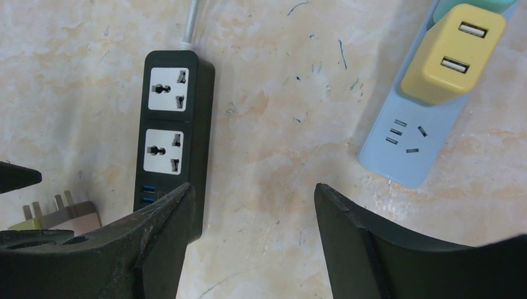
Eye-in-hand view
**Should the end effector go left or right so it's aligned with the black power strip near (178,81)?
A: left
B: right**
A

